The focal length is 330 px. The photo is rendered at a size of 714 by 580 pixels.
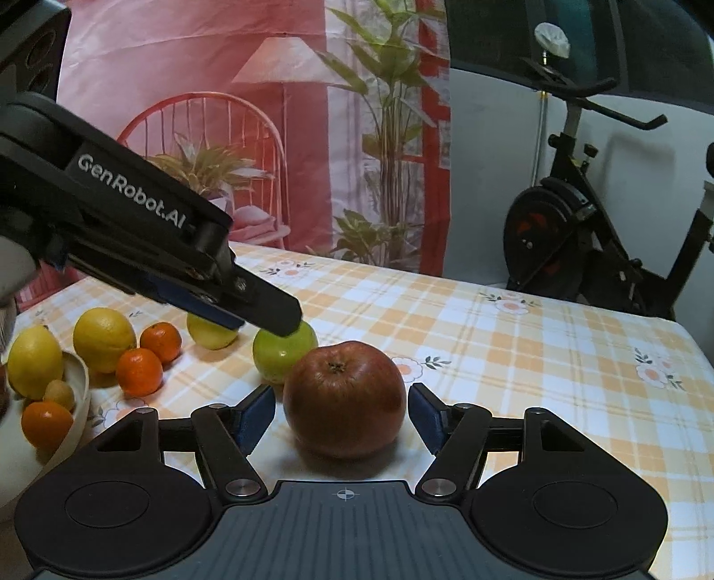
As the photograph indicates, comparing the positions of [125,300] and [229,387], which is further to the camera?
[125,300]

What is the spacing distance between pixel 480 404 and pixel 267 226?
2.208 feet

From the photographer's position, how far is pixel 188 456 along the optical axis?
16.1cm

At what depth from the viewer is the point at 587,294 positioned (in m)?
0.922

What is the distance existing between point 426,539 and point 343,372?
0.117 meters

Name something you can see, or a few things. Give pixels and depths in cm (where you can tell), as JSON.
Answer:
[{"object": "red apple", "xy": [344, 398], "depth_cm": 15.0}, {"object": "tangerine", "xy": [46, 422]}, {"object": "white bowl", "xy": [80, 399]}, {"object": "green apple", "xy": [285, 352], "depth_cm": 21.2}, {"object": "lemon", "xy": [104, 338], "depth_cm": 21.7}]

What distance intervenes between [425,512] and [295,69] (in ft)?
2.677

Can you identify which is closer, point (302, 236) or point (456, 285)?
point (456, 285)

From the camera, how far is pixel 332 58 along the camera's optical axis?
0.621 metres

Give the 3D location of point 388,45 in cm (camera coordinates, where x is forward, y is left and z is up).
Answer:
(65.0, -12.1, 68.8)

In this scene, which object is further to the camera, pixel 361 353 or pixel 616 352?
pixel 616 352

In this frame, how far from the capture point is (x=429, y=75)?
2.393 feet

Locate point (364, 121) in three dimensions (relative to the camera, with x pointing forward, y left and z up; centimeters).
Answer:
(73.3, -5.7, 47.5)

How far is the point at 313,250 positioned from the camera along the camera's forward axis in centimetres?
84.4

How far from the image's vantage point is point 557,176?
948 mm

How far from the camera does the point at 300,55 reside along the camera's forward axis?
1.939 feet

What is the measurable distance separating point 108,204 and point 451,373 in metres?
0.231

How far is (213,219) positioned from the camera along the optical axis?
3.25 inches
